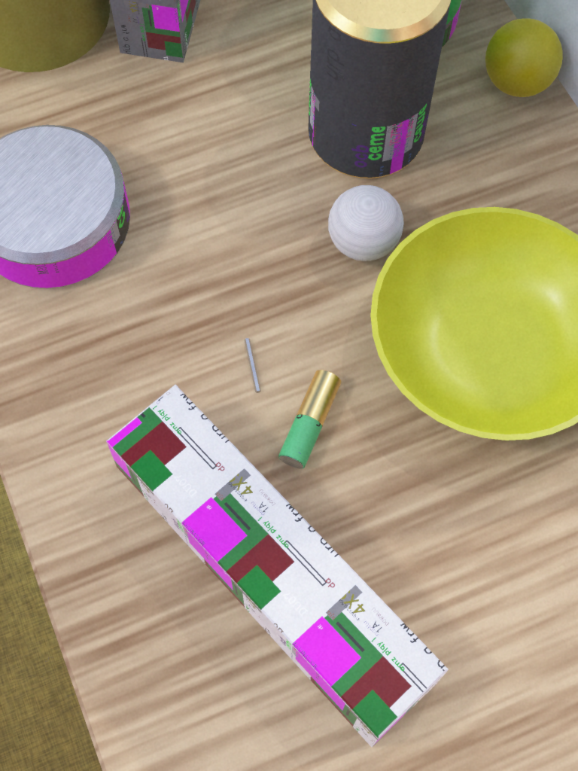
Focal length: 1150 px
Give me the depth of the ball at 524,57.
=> The range from the camera to the ball at 524,57 is 63.0 cm.
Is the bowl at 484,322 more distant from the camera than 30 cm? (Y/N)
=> Y
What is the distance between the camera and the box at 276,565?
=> The range from the camera to the box at 276,565 is 51.7 cm.
